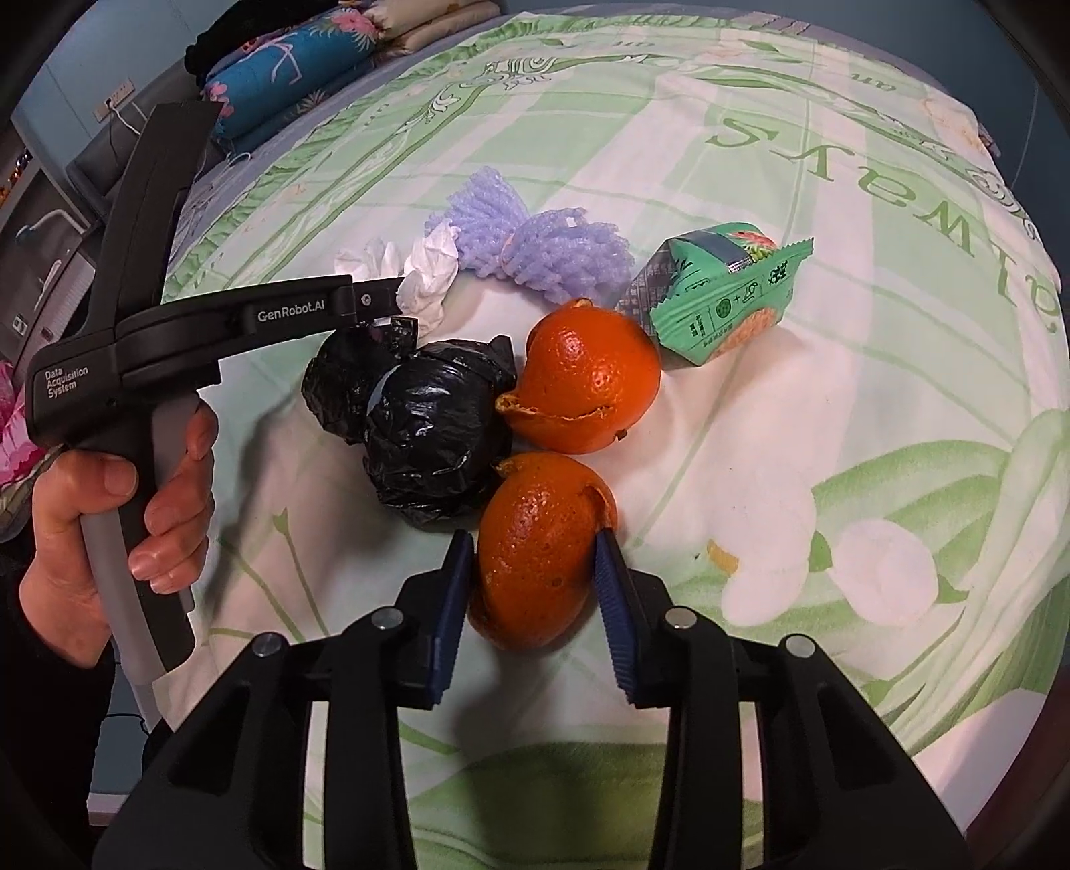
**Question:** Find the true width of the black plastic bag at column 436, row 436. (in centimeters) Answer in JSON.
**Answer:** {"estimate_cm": 5.1}

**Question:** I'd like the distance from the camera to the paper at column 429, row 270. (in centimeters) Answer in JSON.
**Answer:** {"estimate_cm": 18.9}

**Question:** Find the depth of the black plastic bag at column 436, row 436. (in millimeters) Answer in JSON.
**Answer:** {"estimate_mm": 129}

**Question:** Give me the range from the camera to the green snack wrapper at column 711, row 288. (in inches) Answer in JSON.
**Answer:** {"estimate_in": 4.6}

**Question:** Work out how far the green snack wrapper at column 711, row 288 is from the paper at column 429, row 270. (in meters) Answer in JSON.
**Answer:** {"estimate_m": 0.136}

